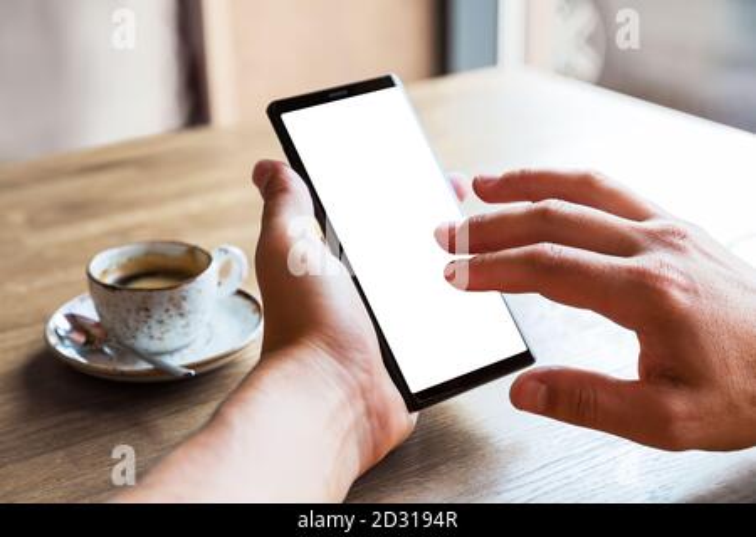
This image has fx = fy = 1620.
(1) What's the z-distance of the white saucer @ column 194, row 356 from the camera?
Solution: ~35.8 inches
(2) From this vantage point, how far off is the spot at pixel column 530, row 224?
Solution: ~33.8 inches
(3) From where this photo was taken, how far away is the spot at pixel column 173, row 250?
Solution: ~37.4 inches
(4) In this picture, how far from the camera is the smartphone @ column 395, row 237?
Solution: ~34.4 inches
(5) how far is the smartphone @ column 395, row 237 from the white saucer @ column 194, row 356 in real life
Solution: ~5.3 inches
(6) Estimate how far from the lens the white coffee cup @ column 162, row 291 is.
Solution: ~35.2 inches
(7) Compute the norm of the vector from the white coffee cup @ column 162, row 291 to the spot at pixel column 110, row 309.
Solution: ~1.4 inches
